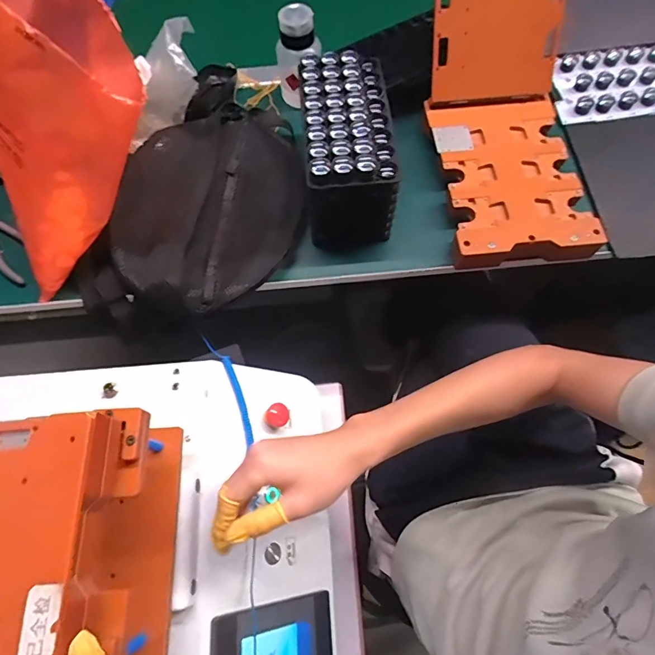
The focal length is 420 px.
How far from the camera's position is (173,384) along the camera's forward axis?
488 mm

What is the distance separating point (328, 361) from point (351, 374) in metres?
0.071

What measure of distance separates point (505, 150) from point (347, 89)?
222 mm

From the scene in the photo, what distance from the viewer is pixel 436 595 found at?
18.49 inches

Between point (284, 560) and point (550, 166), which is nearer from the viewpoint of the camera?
point (284, 560)

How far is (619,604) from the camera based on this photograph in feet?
1.040

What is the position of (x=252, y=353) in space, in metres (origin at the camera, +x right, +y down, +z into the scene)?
(-0.219, 0.076, 1.245)

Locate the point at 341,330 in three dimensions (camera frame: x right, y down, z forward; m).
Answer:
(0.037, 0.007, 1.098)

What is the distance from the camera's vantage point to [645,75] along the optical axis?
67.9 centimetres

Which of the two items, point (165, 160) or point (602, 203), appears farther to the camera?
point (602, 203)

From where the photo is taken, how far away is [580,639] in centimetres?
31.1

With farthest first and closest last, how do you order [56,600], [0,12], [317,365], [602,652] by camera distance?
[317,365], [0,12], [602,652], [56,600]

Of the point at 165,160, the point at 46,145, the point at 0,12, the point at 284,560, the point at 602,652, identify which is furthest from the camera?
the point at 165,160

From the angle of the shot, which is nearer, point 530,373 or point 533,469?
point 530,373

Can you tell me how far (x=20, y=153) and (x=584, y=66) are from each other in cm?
78.1

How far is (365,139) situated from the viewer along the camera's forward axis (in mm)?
445

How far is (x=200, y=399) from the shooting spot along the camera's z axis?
0.480m

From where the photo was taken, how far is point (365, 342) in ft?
3.544

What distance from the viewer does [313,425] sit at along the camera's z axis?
1.921 feet

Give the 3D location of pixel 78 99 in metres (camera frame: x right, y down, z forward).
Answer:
(-0.219, -0.201, 0.373)

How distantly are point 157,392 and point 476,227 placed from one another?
421 mm

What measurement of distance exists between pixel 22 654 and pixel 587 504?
53.0 centimetres

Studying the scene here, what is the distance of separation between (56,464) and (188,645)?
24.2 centimetres
